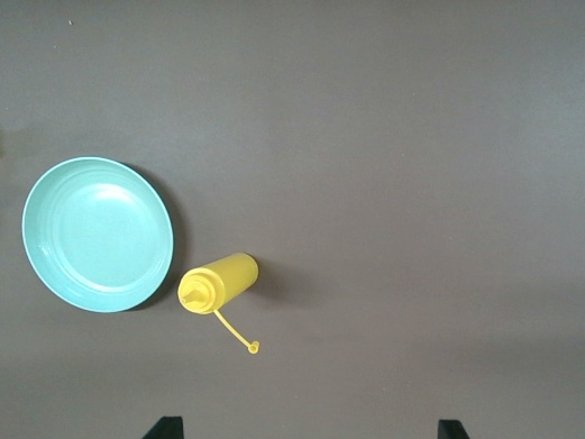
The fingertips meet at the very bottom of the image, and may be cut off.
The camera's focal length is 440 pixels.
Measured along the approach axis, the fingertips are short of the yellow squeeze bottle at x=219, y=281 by 27.7 centimeters.
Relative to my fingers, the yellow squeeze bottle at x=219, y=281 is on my left.
